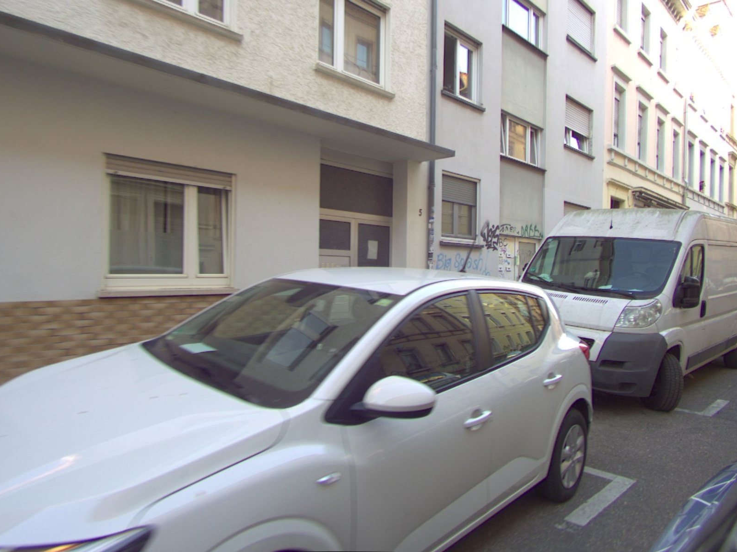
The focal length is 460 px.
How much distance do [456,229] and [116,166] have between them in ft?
20.0

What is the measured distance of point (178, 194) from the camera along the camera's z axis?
5368mm

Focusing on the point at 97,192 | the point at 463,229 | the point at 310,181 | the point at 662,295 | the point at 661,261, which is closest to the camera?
the point at 97,192

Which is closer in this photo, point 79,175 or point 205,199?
point 79,175

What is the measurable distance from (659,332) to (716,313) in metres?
2.04

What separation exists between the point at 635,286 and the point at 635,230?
96 cm

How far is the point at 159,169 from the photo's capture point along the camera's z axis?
492 centimetres

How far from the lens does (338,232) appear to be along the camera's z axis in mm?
7095

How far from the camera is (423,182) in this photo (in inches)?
316

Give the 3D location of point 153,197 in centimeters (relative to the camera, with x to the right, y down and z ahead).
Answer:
(-253, -89, 519)

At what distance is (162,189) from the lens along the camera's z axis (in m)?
5.27

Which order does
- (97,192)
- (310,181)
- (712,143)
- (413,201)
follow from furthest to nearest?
(712,143) > (413,201) > (310,181) > (97,192)

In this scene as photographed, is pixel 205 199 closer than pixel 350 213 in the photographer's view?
Yes

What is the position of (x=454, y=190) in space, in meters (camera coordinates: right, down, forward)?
(1.62, -1.58, 8.83)

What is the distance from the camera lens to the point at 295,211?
20.3ft

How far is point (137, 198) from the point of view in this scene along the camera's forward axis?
16.6 ft

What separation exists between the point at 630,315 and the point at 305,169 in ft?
14.4

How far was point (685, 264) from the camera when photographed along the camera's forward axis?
649 cm

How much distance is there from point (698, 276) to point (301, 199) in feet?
16.3

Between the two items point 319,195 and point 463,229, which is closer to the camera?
point 319,195

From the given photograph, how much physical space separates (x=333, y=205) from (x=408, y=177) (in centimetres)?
152

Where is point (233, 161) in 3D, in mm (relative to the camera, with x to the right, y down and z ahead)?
(-1663, -1355, 5497)

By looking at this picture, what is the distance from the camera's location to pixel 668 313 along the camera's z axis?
542 cm
